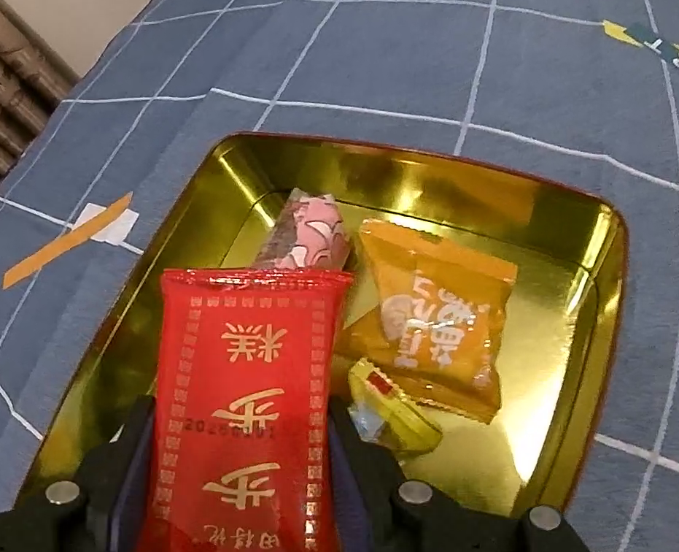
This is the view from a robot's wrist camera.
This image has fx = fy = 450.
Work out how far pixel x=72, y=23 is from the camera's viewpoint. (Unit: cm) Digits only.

63.0

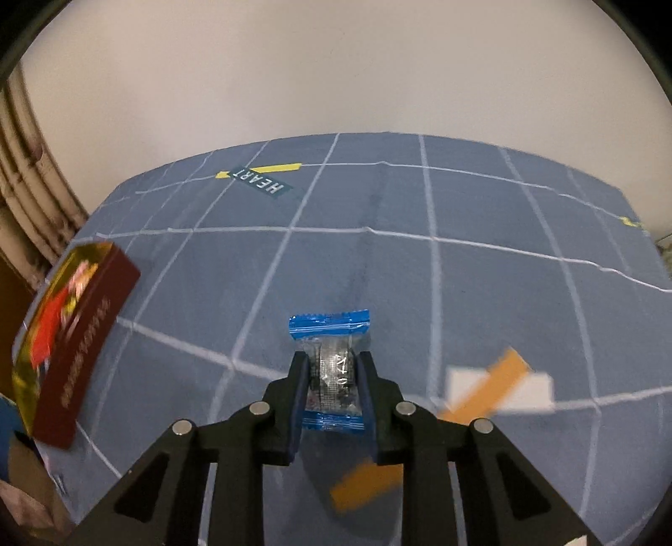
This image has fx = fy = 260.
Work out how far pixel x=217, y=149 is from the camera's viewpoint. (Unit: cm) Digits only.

42.2

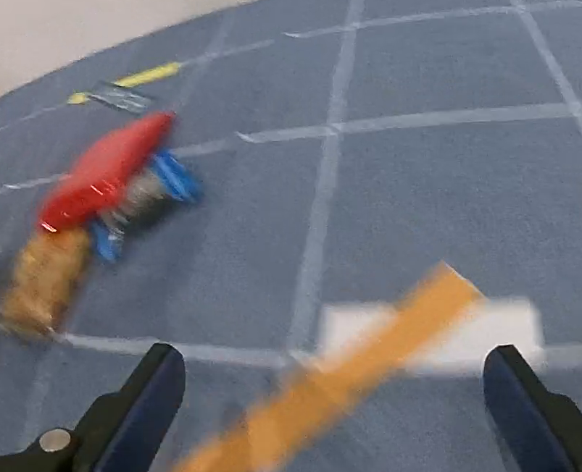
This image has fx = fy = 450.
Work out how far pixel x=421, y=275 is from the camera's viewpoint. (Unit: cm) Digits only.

15.5

